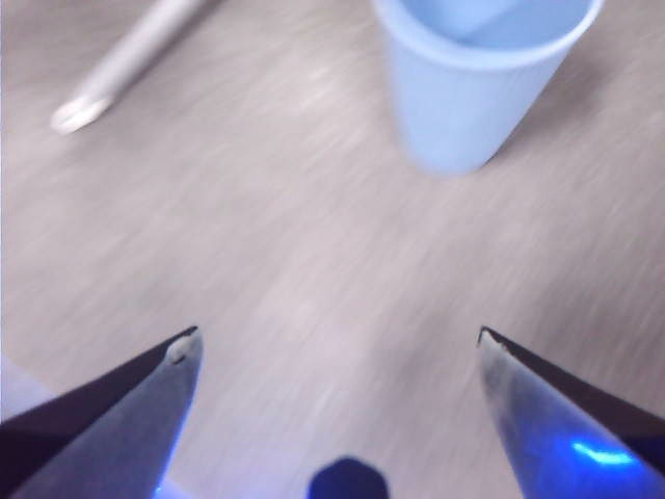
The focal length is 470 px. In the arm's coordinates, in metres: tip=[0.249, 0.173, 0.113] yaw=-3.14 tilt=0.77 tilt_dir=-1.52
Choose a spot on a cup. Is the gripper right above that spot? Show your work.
Cup: at (472, 79)
Going straight down, the gripper lands at: (347, 384)
Gap right in the image ≈ 0.047 m
Gap up in the image ≈ 0.095 m
Image right, in the arm's axes = (cos(yaw), sin(yaw)) = (cos(-3.14), sin(-3.14)) = (-1.000, -0.002)
Image up, in the arm's axes = (-sin(yaw), cos(yaw)) = (0.002, -1.000)
Move = gap right × image right + gap up × image up = 0.047 × (-1.000, -0.002) + 0.095 × (0.002, -1.000) = (-0.047, -0.095) m
Target = tip + move = (0.249, 0.173) + (-0.047, -0.095) = (0.202, 0.078) m
Length of the move = √((-0.047)² + (-0.095)²) = 0.106 m
Lined up (within 0.02 m)? 0.106 ≥ 0.02, so no
